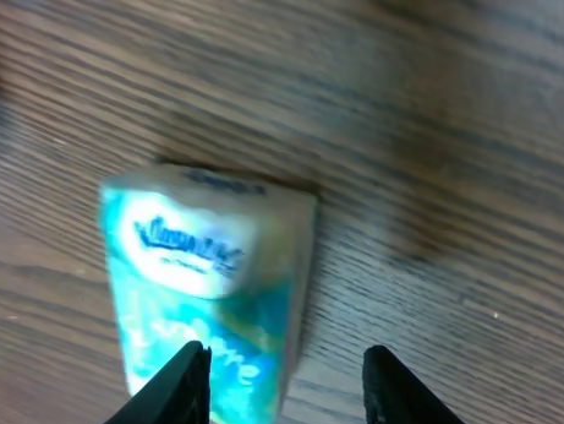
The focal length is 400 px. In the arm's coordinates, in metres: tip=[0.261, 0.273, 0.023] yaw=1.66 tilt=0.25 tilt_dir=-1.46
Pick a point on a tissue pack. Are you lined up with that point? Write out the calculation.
Tissue pack: pixel (209, 294)
Spot straight below the gripper: (323, 289)
Gap right in the image ≈ -0.024 m
Gap up in the image ≈ 0.012 m
Image right, in the arm's axes = (cos(yaw), sin(yaw)) = (cos(1.66), sin(1.66)) = (-0.089, 0.996)
Image up, in the arm's axes = (-sin(yaw), cos(yaw)) = (-0.996, -0.089)
Move = gap right · image right + gap up · image up = -0.024 · (-0.089, 0.996) + 0.012 · (-0.996, -0.089) = (-0.010, -0.025) m
Goal = tip + move = (0.261, 0.273) + (-0.010, -0.025) = (0.251, 0.248) m
Distance to move = √((-0.010)² + (-0.025)²) = 0.027 m
Lined up (within 0.02 m)? 0.027 ≥ 0.02, so no
